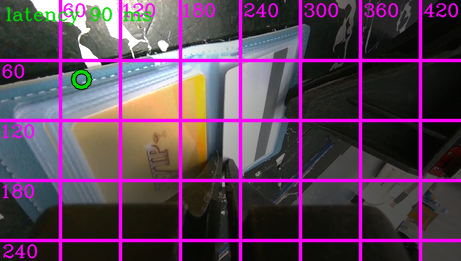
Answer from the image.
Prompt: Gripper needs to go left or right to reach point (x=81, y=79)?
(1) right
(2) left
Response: 2

